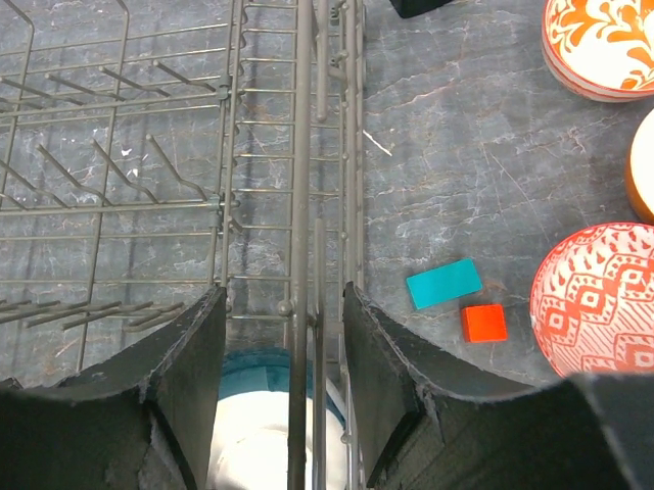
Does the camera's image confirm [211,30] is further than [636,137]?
Yes

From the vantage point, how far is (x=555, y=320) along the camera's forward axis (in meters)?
0.33

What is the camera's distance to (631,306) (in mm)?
328

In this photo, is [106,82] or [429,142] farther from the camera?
[106,82]

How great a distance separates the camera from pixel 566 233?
35.5 cm

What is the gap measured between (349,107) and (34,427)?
37.5 cm

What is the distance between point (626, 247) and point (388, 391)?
30.1 centimetres

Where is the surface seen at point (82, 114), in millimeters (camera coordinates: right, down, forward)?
(-254, -135, 436)

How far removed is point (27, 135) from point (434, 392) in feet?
1.70

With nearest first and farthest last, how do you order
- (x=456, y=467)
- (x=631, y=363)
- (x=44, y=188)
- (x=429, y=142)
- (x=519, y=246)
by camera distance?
(x=456, y=467) < (x=631, y=363) < (x=519, y=246) < (x=429, y=142) < (x=44, y=188)

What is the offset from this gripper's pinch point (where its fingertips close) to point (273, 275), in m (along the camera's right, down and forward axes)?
(-0.032, 0.008, 0.225)

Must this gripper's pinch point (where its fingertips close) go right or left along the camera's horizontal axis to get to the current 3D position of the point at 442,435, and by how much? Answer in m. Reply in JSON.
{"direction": "right", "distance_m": 0.028}

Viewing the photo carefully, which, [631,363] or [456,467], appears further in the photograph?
[631,363]

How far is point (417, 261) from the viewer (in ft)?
1.19

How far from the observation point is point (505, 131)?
1.246ft

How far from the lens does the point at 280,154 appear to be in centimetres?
39.6

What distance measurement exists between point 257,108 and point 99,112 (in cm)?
16.9

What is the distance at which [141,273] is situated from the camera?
1.275ft

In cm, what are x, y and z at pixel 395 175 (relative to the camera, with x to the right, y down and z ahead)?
(5.7, -5.9, 38.2)

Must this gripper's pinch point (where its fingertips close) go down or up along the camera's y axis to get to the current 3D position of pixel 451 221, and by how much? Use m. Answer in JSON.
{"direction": "up", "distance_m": 0.037}

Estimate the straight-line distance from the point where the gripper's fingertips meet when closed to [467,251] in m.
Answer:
0.25

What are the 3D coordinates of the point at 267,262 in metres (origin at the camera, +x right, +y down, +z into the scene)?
(-0.052, 0.015, 0.377)

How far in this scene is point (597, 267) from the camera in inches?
13.03

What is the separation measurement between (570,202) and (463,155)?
8.9 cm

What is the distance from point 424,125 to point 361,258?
5.16 inches

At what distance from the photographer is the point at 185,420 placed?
8.3cm

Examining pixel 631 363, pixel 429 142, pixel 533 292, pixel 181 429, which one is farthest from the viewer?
pixel 429 142
